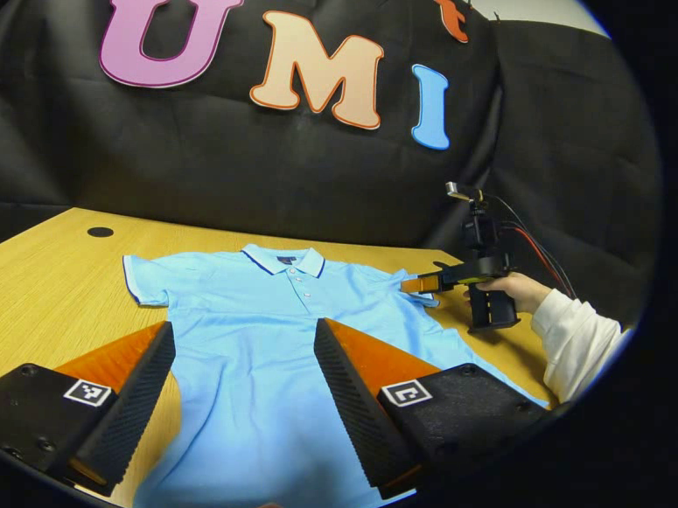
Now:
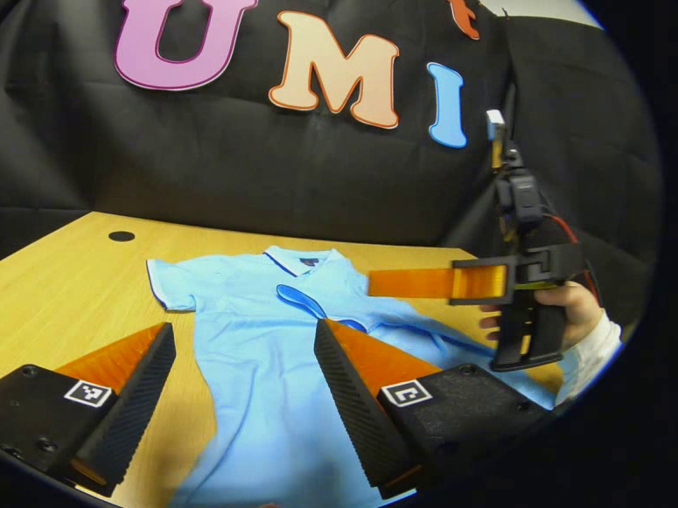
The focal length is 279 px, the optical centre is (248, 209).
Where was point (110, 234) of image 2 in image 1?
[89, 230]
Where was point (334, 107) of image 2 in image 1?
[315, 106]
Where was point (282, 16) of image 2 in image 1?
[267, 15]
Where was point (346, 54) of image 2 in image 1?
[330, 55]
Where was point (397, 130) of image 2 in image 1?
[379, 131]
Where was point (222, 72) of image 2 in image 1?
[204, 70]
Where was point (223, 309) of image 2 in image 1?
[196, 306]
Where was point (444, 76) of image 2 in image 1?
[429, 78]
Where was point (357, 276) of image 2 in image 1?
[334, 275]
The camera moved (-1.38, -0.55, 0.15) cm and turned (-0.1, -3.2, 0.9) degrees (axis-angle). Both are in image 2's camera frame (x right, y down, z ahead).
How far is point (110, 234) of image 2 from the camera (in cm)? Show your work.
In image 1: (89, 230)
Lens distortion: too large to triangulate
Depth ≈ 50.2 cm
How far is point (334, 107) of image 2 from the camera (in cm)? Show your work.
In image 1: (315, 106)
Lens distortion: too large to triangulate
Depth ≈ 56.4 cm
